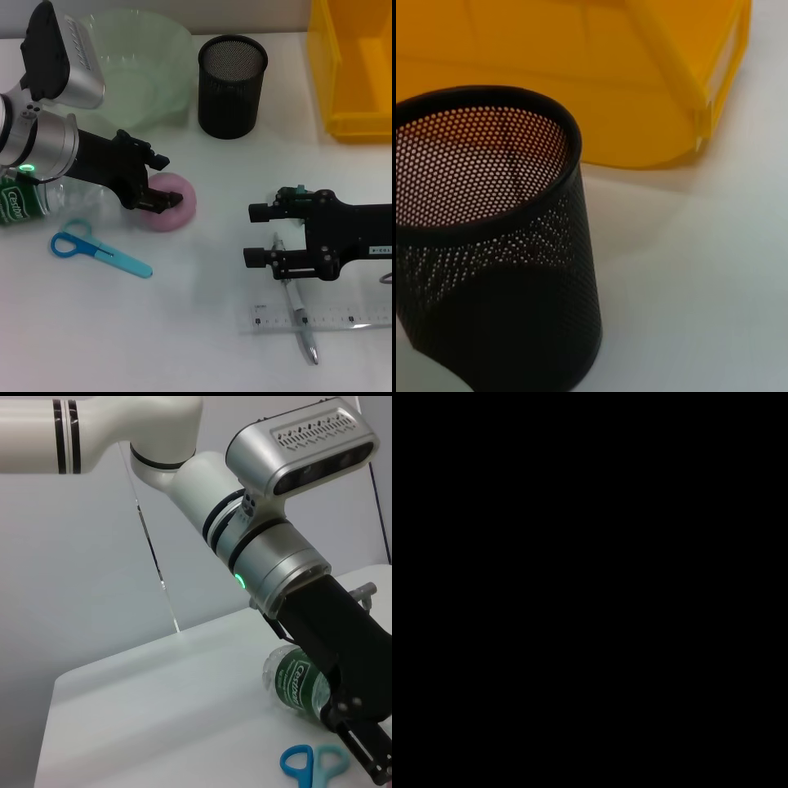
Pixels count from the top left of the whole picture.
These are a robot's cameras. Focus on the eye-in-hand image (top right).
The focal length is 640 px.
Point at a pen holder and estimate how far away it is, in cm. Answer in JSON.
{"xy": [480, 242], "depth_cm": 19.5}
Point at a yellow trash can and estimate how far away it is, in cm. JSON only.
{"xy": [584, 75], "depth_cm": 32.6}
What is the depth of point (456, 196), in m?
0.26
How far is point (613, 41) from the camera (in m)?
0.31
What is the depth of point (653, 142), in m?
0.35
